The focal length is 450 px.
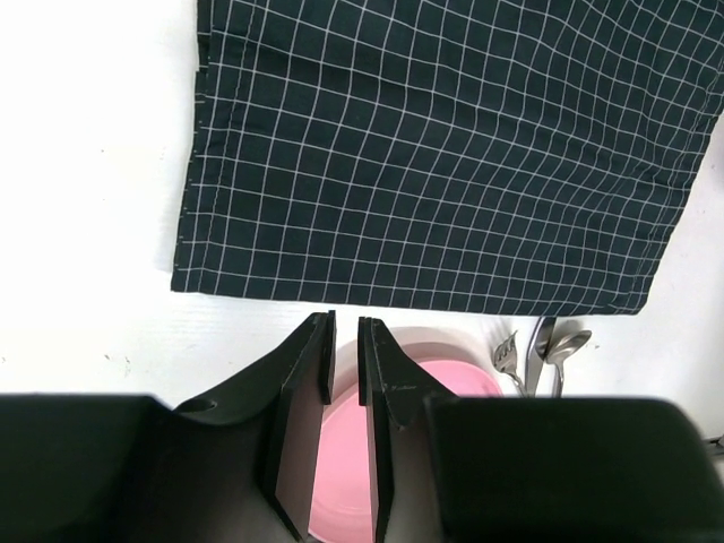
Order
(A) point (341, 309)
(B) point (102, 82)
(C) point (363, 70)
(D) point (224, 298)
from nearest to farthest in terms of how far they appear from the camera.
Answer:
(B) point (102, 82) → (C) point (363, 70) → (D) point (224, 298) → (A) point (341, 309)

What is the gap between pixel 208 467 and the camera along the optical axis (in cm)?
5.1

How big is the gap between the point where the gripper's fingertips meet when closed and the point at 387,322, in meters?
0.194

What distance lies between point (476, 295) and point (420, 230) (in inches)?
3.11

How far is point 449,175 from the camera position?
297 mm

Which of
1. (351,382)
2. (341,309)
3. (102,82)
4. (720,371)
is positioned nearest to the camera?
(102,82)

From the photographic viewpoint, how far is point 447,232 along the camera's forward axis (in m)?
0.316

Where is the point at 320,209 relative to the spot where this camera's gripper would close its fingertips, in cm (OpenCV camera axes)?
(-2.0, -5.7, 12.6)

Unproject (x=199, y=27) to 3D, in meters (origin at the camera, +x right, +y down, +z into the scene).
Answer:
(-0.082, -0.125, 0.222)

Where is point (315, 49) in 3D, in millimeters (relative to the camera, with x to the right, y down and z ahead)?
(-26, -123, 241)

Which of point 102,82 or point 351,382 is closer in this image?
point 102,82

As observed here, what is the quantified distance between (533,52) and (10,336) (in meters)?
0.360

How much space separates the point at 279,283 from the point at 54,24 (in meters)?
0.169

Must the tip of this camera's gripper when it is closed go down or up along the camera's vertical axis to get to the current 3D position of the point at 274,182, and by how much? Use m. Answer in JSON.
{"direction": "up", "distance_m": 0.071}

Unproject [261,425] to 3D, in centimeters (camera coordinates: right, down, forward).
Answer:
(-1.7, 2.5, 7.4)

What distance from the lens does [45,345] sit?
0.835ft

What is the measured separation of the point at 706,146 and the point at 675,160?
3.7cm

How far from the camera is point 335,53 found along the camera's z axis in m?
0.245

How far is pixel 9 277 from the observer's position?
0.769 feet

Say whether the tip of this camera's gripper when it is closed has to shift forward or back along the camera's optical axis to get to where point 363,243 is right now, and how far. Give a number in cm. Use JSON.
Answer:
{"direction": "forward", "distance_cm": 14.5}

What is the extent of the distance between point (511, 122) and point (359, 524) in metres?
0.362

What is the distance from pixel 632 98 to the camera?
336mm

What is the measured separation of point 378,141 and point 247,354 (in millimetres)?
166

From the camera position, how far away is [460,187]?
0.304 m

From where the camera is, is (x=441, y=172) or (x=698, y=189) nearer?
(x=441, y=172)

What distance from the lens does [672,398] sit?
1.836 feet

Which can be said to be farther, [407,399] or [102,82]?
[102,82]
